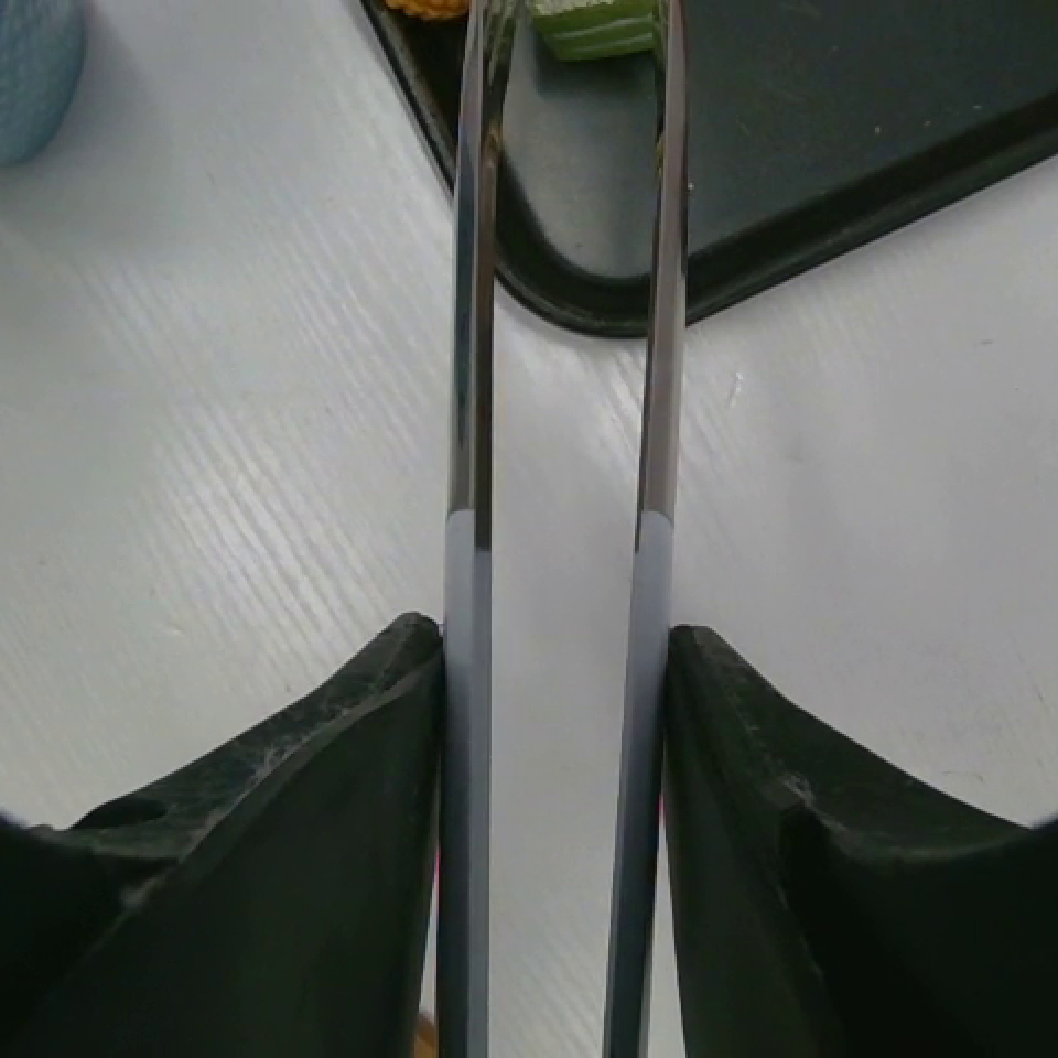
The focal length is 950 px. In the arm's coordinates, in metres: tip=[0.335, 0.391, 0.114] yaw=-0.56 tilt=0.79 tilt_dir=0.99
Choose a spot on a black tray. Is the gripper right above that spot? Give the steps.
Black tray: pixel (878, 104)
Going straight down, the gripper lands at: (550, 561)
Offset right in the picture ~ 0.081 m
Offset up in the picture ~ 0.116 m
Picture right, in the arm's axes = (cos(yaw), sin(yaw)) = (cos(-0.56), sin(-0.56)) = (0.847, -0.531)
Picture up, in the arm's axes = (-sin(yaw), cos(yaw)) = (0.531, 0.847)
Move = offset right * picture right + offset up * picture up = 0.081 * (0.847, -0.531) + 0.116 * (0.531, 0.847) = (0.130, 0.055) m
Target = tip + move = (0.335, 0.391) + (0.130, 0.055) = (0.465, 0.446) m
Distance to move = sqrt(0.130**2 + 0.055**2) = 0.141 m
Lined up (within 0.02 m)? 0.141 >= 0.02, so no
